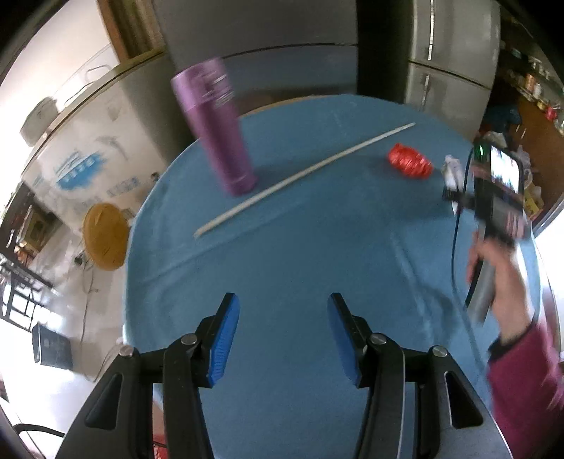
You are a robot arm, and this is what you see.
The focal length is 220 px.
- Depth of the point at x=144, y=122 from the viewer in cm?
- 65.4 centimetres
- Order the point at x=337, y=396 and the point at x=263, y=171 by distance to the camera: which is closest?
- The point at x=337, y=396
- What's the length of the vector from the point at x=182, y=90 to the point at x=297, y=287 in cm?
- 28.8 centimetres
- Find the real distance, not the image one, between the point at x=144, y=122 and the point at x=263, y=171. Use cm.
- 68.3 centimetres
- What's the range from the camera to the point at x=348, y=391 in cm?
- 19.9 centimetres
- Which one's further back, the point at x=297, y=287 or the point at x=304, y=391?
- The point at x=297, y=287
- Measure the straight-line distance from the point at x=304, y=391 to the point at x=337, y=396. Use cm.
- 4.0 centimetres
